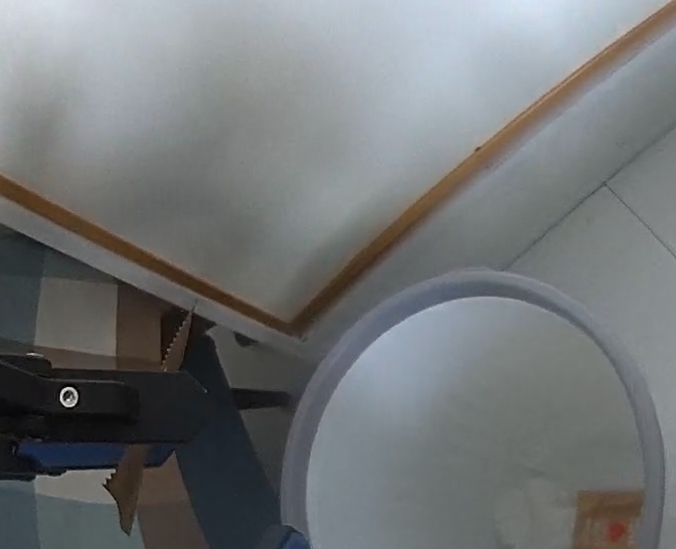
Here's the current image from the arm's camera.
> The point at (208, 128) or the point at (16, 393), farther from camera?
Farther: the point at (208, 128)
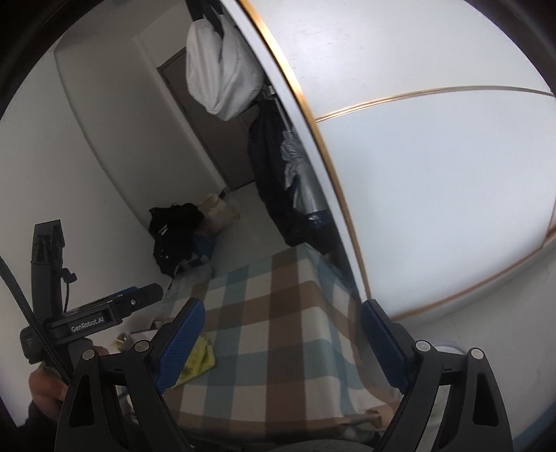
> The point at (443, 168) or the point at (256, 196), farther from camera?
Farther: the point at (256, 196)
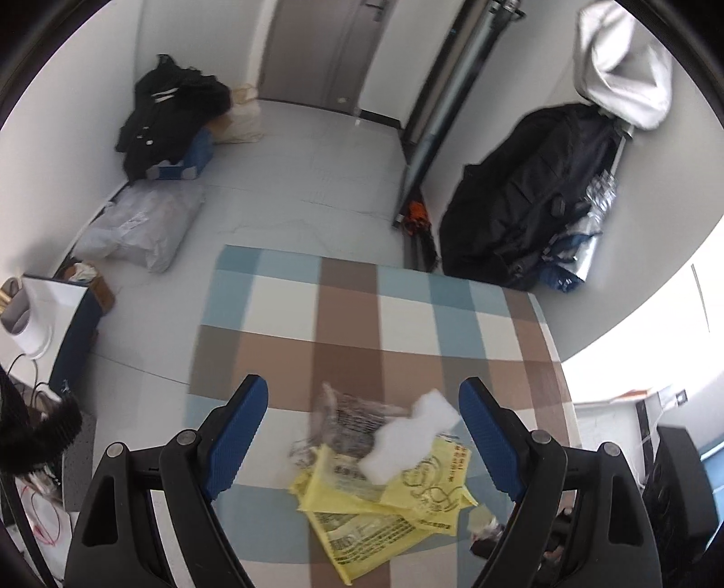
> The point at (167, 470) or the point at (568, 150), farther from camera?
Farther: the point at (568, 150)
